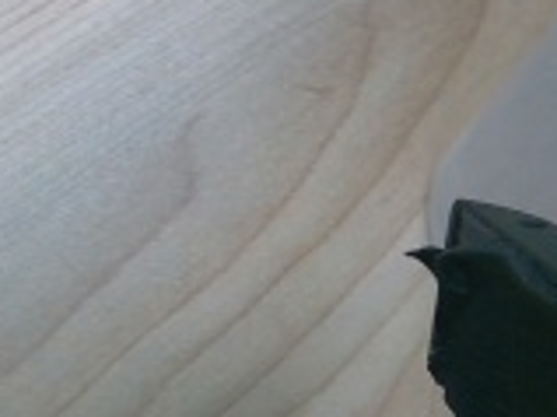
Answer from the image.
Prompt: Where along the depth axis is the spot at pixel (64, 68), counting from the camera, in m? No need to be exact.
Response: It's roughly 0.16m from the lens.

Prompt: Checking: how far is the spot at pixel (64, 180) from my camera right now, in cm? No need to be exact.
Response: 15cm, roughly.

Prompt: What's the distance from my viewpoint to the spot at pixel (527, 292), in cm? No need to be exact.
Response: Maybe 9cm.

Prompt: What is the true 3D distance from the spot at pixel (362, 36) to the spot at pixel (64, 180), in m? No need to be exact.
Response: My estimate is 0.07m.

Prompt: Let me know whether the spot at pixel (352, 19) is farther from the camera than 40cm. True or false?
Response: False

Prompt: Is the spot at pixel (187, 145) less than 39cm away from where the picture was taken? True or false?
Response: True

